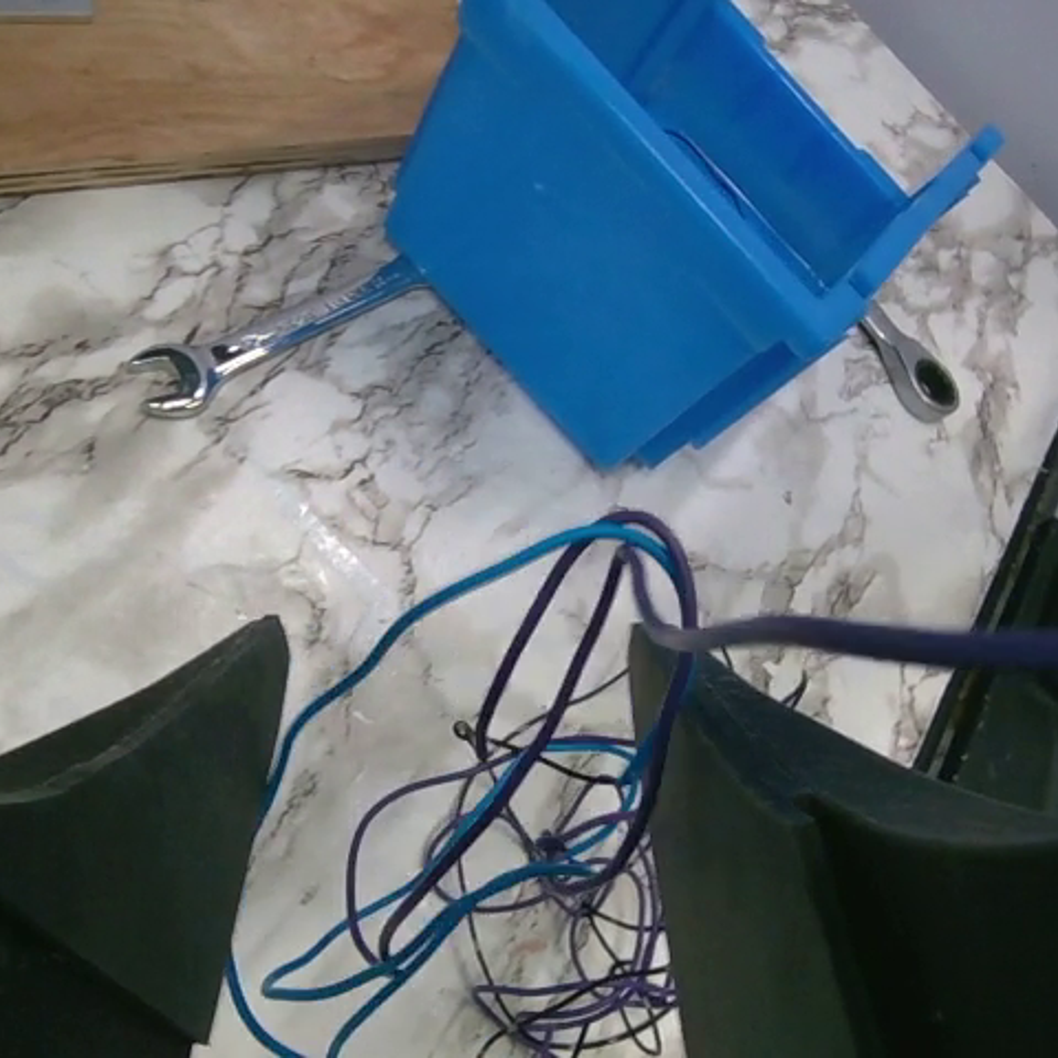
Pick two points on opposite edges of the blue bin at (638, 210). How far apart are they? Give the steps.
Real size ≈ 15.2 cm
Edges: (423, 119), (852, 324)
Apparent size = √((852 - 423)² + (324 - 119)²) = 475 px
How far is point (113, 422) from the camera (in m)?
0.26
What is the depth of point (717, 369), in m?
0.27
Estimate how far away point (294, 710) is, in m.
0.25
